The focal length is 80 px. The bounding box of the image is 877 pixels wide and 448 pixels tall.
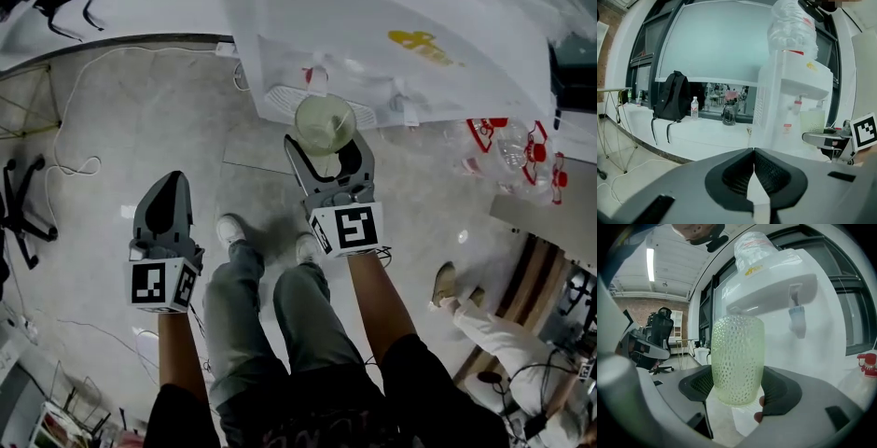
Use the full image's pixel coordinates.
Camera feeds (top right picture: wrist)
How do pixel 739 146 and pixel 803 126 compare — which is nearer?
pixel 803 126

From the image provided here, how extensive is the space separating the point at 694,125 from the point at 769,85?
690 mm

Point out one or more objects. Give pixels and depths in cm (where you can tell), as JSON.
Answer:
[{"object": "dispenser", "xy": [790, 102], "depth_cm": 26.1}, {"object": "black backpack", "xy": [673, 102]}]

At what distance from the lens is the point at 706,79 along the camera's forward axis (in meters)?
0.861

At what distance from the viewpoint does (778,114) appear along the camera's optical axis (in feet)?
0.891

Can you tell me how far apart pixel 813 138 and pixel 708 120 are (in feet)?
2.767

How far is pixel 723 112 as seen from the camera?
72.6cm

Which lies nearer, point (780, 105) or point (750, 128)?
point (780, 105)

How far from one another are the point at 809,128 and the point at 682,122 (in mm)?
887

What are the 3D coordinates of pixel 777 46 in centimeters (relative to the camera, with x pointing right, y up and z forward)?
(17.3, 29.7, 28.2)

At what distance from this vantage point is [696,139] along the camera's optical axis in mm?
603

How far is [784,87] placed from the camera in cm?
24.6

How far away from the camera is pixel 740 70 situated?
2.675 ft

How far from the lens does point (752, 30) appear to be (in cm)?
69.5

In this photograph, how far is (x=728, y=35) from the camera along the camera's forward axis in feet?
2.404

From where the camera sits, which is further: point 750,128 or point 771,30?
point 750,128

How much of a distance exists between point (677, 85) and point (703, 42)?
568 mm

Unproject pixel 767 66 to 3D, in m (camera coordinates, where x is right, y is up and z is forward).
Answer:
(0.121, 0.194, 0.304)
